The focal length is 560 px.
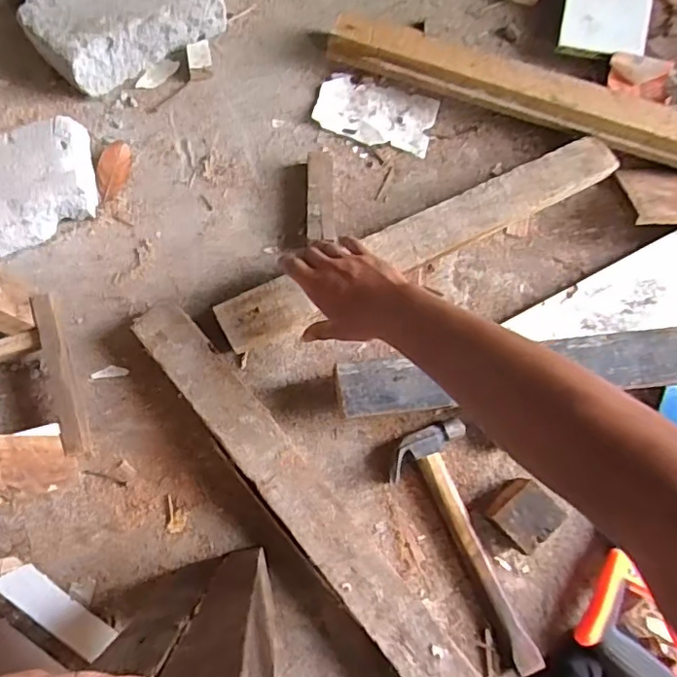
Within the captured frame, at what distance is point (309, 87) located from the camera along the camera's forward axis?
0.719 meters

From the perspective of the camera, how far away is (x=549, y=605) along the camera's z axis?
61.9cm

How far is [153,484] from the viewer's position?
0.591 metres

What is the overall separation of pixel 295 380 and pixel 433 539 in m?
0.221

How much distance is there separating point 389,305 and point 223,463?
255mm

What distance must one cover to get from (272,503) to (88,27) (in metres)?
0.583

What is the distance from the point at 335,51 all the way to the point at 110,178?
32.1 cm

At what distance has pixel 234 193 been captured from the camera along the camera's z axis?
67.8 cm

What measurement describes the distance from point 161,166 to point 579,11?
560mm

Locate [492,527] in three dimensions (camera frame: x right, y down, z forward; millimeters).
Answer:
(156, 196, 614)

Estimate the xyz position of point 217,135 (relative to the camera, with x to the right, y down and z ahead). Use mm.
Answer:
(-153, -254, 692)

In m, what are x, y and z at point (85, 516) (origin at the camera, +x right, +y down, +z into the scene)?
(-0.272, 0.190, 0.575)

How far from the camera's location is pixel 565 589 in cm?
62.4

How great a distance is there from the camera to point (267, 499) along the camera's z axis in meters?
0.567

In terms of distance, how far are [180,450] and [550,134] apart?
0.582 meters

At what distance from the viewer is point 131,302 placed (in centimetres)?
63.1

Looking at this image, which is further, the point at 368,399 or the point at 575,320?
the point at 575,320

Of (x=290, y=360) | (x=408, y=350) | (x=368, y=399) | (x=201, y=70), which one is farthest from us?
(x=201, y=70)

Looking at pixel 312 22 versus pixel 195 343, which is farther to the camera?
pixel 312 22

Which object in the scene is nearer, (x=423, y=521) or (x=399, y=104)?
(x=423, y=521)

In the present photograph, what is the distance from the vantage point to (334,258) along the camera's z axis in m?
0.565

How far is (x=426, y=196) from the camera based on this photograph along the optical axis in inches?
27.71

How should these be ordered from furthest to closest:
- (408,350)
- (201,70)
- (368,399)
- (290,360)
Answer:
(201,70)
(290,360)
(368,399)
(408,350)
